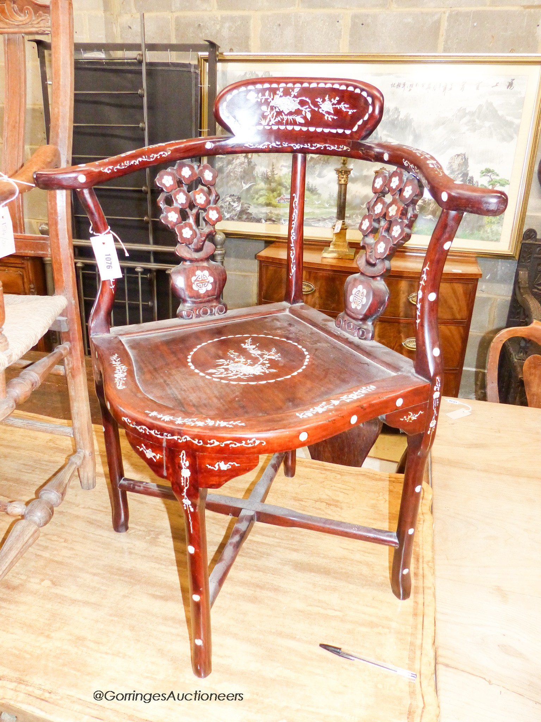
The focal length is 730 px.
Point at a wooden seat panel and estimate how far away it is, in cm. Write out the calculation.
Location: (247, 367)
Edge pixels: (134, 367), (389, 373)
Apparent size = sqrt((389 - 134)**2 + (373 - 367)**2) = 255 px
True size ~ 36.4 cm
Distance from the camera = focal length * true size / apparent size = 730 * 36.4 / 255 = 104.2 cm
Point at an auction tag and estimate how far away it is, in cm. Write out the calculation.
Location: (106, 256)
Edge pixels: (101, 234), (112, 279)
Apparent size = sqrt((112 - 101)**2 + (279 - 234)**2) = 46 px
True size ~ 7.2 cm
Distance from the camera = focal length * true size / apparent size = 730 * 7.2 / 46 = 114.3 cm
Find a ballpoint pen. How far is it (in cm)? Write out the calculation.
Location: (369, 661)
Edge pixels: (319, 644), (416, 677)
Apparent size = sqrt((416 - 319)**2 + (677 - 644)**2) = 102 px
True size ~ 14.4 cm
Distance from the camera = focal length * true size / apparent size = 730 * 14.4 / 102 = 103.1 cm
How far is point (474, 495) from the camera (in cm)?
129.2
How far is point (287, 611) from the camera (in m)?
1.141
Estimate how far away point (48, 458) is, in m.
1.518
